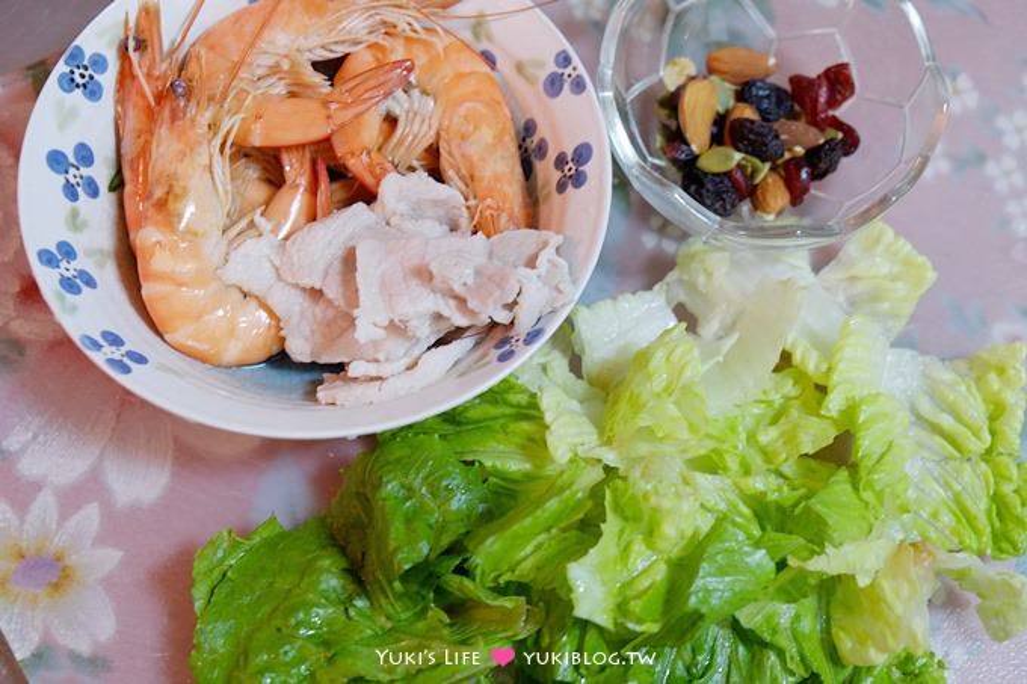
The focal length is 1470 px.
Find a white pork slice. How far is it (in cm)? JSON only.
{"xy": [396, 382], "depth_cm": 38.7}
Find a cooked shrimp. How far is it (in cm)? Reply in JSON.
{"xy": [444, 123], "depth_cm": 41.8}
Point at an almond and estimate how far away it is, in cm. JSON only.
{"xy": [698, 114], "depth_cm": 45.4}
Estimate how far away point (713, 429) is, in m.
0.410
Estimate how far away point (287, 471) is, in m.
0.427
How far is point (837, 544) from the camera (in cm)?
39.4
